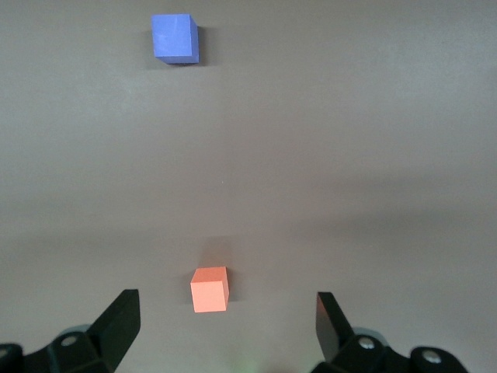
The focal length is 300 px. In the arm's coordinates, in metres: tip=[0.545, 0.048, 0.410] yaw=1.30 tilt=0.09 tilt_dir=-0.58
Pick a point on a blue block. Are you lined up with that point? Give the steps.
Blue block: at (175, 31)
Where the gripper would land: (248, 175)
Error right in the image ~ -0.109 m
Error up in the image ~ 0.237 m
Image right, in the arm's axes = (cos(yaw), sin(yaw)) = (cos(1.30), sin(1.30)) = (0.267, 0.964)
Image up, in the arm's axes = (-sin(yaw), cos(yaw)) = (-0.964, 0.267)
Move = error right * image right + error up * image up = -0.109 * (0.267, 0.964) + 0.237 * (-0.964, 0.267) = (-0.258, -0.042) m
New position = tip + move = (0.545, 0.048) + (-0.258, -0.042) = (0.287, 0.006) m
Length of the move = sqrt((-0.258)**2 + (-0.042)**2) = 0.261 m
Lined up (within 0.02 m)? 0.261 >= 0.02, so no
